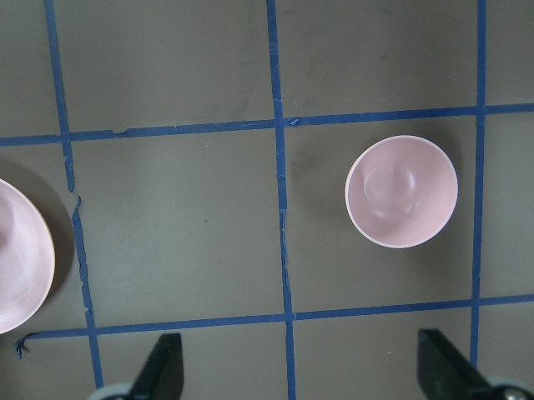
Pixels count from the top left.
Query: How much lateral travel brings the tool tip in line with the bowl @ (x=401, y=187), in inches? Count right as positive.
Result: +5.6
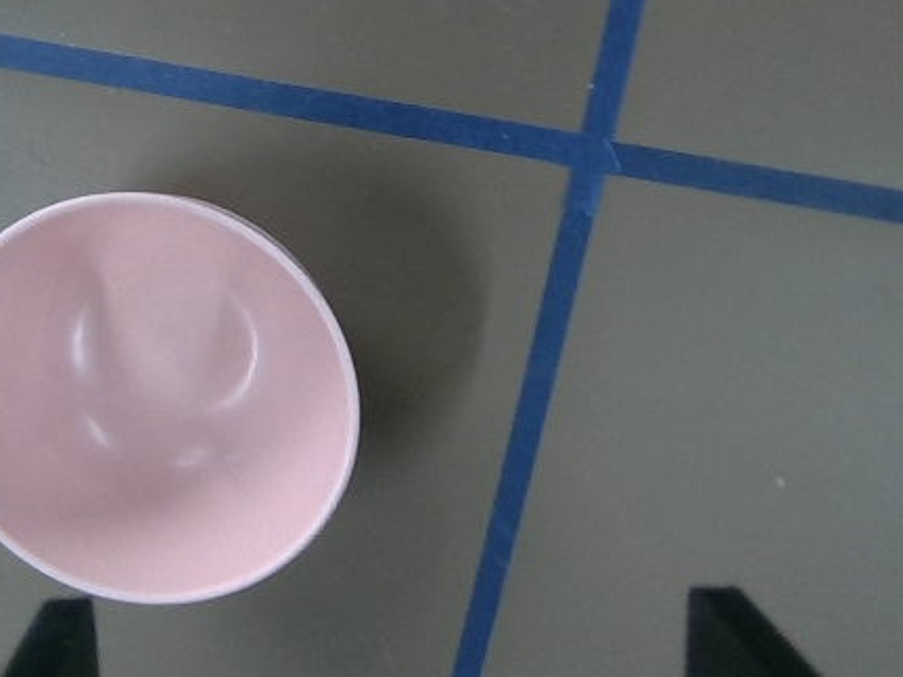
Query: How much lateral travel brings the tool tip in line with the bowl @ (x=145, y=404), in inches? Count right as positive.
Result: -2.7
